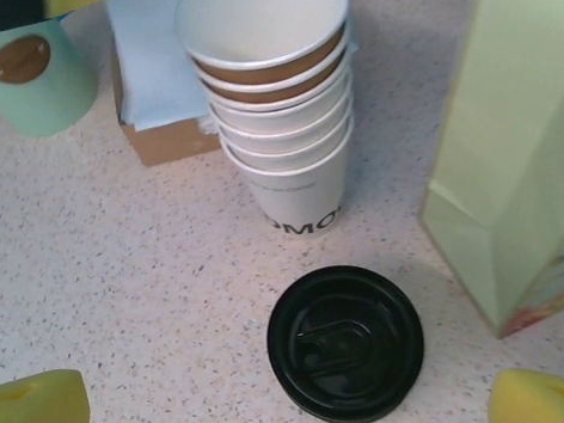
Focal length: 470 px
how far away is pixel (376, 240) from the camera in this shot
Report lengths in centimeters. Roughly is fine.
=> ~37 cm
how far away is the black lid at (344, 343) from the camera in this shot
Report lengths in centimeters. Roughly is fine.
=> ~28 cm
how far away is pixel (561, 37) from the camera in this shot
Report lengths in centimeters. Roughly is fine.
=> ~18 cm
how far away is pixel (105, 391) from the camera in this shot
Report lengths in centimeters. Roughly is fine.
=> ~34 cm
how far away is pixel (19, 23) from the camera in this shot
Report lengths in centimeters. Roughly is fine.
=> ~15 cm
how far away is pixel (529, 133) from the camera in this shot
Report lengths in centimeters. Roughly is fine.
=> ~22 cm
